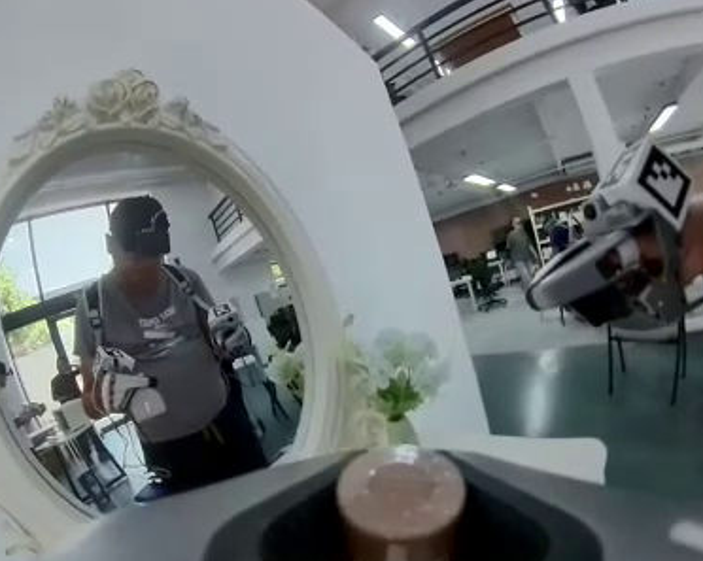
range to the point at (531, 144) (metres): 3.40
estimated depth of the point at (295, 119) (metres): 0.59
sensor-to-point at (271, 108) distance (metres): 0.54
camera range to the point at (409, 135) (metres): 2.82
distance between the point at (409, 72) and the point at (346, 371) (metres): 3.38
the point at (295, 119) to the point at (531, 144) straight line (metres): 4.16
the point at (409, 72) depth from viewpoint (metres): 2.76
Euclidean the point at (271, 108)–the point at (409, 135) (metres): 2.67
